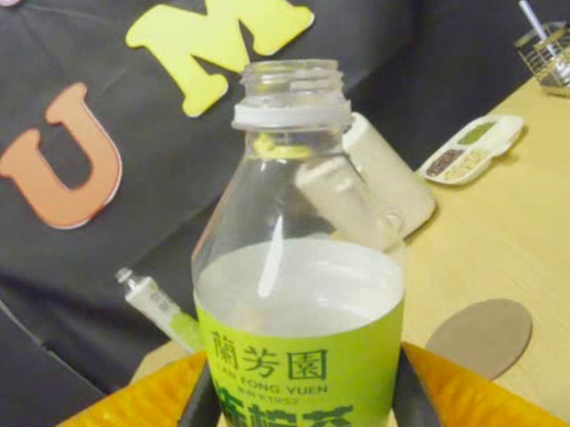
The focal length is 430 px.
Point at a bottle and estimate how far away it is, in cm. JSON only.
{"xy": [299, 249], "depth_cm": 9.5}
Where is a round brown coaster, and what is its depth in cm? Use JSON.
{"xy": [482, 339], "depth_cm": 29.4}
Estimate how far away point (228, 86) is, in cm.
83.2
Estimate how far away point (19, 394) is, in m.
0.643
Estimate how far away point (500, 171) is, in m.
0.541
